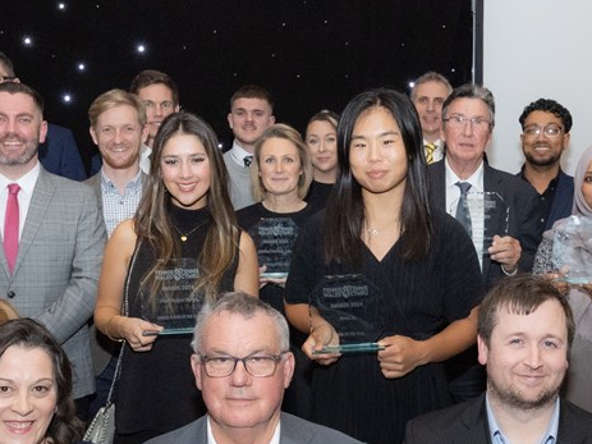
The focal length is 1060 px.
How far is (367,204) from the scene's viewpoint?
3100 millimetres

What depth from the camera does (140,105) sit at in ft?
13.5

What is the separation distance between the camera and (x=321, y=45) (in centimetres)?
593

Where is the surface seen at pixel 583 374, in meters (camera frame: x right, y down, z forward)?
(0.91, 0.48, 3.31)

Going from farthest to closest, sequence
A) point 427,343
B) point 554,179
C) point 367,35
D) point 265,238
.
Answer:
point 367,35 → point 554,179 → point 265,238 → point 427,343

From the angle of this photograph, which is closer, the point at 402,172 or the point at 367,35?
the point at 402,172

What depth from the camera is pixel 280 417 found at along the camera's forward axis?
2.12 metres

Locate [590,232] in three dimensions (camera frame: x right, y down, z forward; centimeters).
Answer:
(91, 3, 326)

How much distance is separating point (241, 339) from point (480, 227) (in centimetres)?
173

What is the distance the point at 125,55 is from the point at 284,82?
0.88 meters

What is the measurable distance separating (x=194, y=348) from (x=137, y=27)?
13.6ft

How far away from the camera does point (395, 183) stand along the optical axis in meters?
3.06

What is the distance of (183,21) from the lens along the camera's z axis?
5.95 m

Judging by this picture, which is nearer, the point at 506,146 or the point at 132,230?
the point at 132,230

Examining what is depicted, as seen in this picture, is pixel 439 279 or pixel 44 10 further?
pixel 44 10

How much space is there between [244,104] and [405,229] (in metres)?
2.05

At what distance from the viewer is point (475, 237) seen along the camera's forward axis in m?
3.53

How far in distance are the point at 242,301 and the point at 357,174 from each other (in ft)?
3.55

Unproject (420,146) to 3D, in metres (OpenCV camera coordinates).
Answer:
(0.36, -0.22, 3.09)

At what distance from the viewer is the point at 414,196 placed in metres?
3.06

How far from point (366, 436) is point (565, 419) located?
914mm

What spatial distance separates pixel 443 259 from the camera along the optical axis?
9.94ft

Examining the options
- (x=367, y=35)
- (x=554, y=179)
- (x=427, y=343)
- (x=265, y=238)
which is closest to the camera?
(x=427, y=343)
